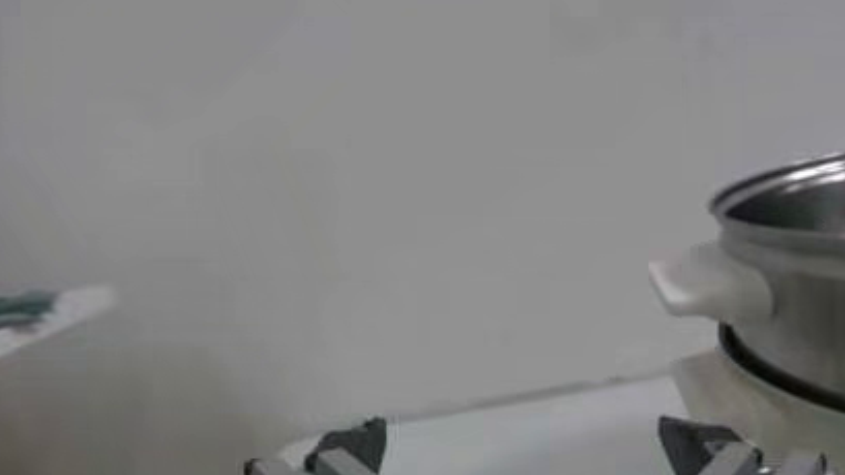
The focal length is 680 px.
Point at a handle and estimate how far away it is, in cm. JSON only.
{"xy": [711, 286], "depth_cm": 30.9}
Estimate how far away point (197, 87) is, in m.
0.649
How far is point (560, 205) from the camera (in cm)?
67.1
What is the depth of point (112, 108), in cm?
65.4
